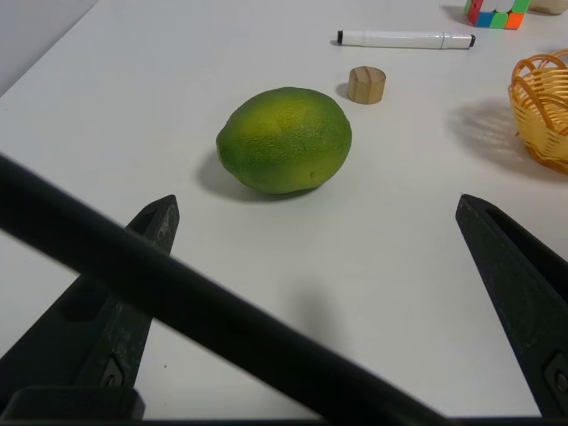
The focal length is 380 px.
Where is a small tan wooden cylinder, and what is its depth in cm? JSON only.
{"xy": [367, 77], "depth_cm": 32.8}
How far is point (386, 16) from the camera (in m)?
0.489
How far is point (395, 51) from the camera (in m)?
0.414
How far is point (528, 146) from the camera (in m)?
0.280
